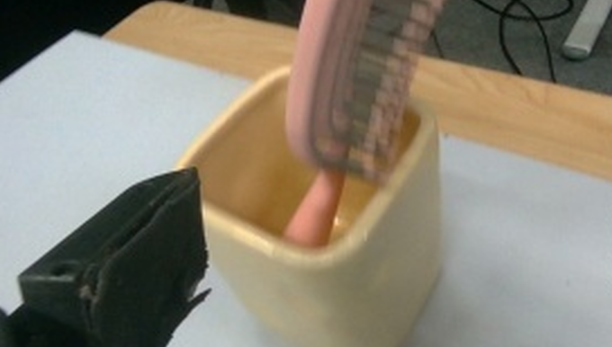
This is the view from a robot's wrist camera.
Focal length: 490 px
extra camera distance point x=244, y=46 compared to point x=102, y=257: 40.5 centimeters
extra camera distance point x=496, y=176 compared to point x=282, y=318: 8.2 centimeters
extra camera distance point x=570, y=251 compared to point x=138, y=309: 17.1 centimeters
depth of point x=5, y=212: 36.1 centimeters
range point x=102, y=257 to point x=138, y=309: 1.1 centimeters
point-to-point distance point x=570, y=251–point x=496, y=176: 6.2 centimeters
